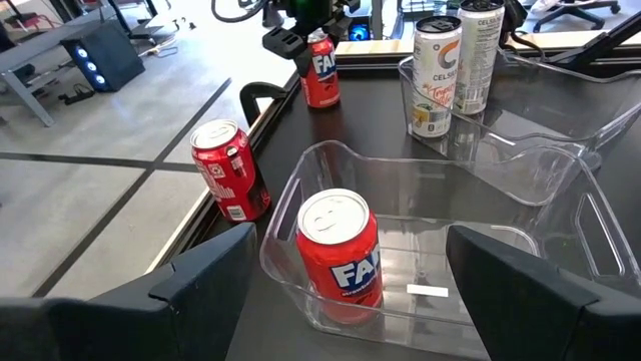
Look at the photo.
Question: Straight-line distance, the spot at <152, 55> to the red can located at <339, 250>, in cm?
Answer: ~373.1 centimetres

Question: Compute the depth of the red can located at <339, 250> in camera coordinates. I need it in cm.
Answer: ~22.7 centimetres

Question: How far away does the spot at <583, 184> sit from the point where this was shot, in cm?
Answer: ~26.6 centimetres

Question: If you measured straight from the spot at <465, 274> to the spot at <367, 320> with a ruler, what would you get, in cm?
Answer: ~18.2 centimetres

Question: The spot at <269, 101> — depth, in cm?
Answer: ~65.0 centimetres

Question: Looking from the camera, how much further away is the spot at <152, 55> than the spot at <151, 140>, in cm?
Answer: ~111.5 centimetres

Question: For this image, determine the depth of the spot at <367, 320>. I need it in cm.
Answer: ~25.7 centimetres

